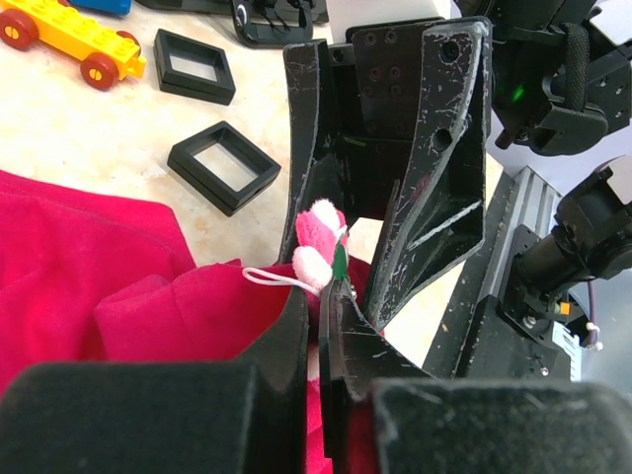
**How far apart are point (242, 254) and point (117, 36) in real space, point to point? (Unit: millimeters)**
About 221 mm.

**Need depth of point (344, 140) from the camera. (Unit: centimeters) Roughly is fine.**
22 cm from the camera.

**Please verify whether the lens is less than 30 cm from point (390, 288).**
yes

